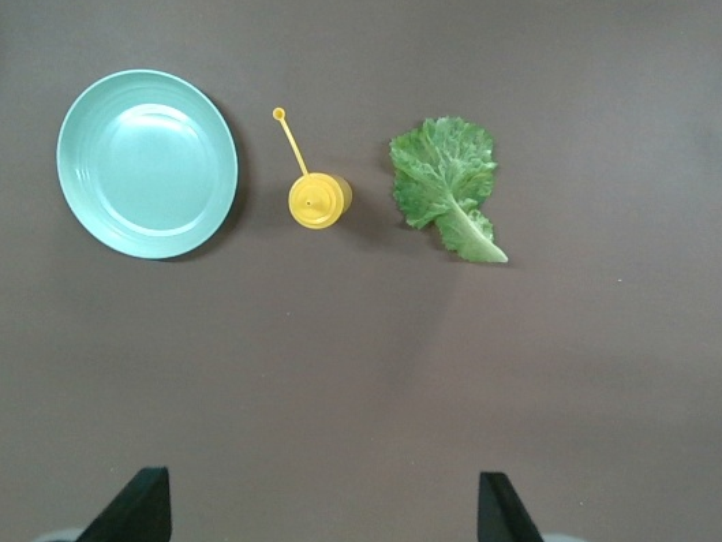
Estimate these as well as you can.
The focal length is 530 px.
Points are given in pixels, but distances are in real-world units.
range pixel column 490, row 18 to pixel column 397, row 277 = 11 inches.
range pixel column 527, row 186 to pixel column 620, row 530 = 17 inches.
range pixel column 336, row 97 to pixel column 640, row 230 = 14 inches.
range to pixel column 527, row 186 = 23 inches.
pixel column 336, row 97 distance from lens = 23 inches.
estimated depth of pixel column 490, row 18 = 22 inches.
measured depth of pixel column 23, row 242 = 24 inches.
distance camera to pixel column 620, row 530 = 25 inches.
